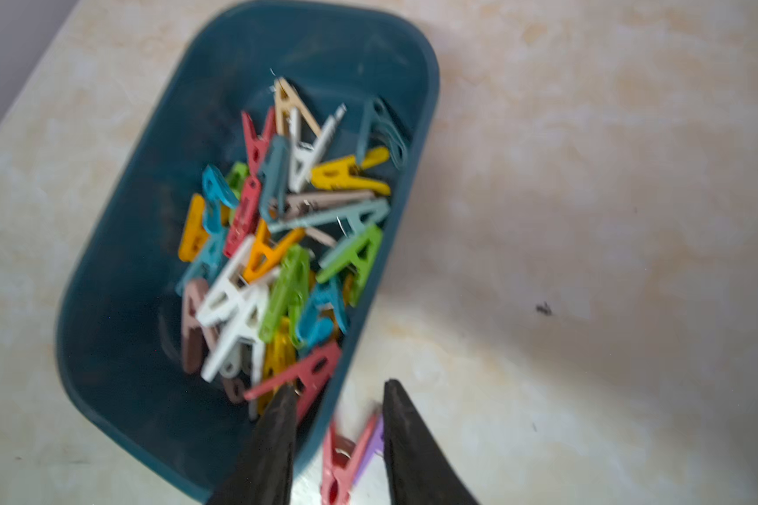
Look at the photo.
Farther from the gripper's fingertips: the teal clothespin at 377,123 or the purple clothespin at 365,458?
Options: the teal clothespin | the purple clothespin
the teal clothespin
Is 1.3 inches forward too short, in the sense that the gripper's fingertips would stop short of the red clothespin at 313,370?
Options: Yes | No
Yes
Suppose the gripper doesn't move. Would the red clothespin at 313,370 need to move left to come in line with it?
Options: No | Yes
No
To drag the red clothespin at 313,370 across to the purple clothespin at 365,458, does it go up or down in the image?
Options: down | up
down
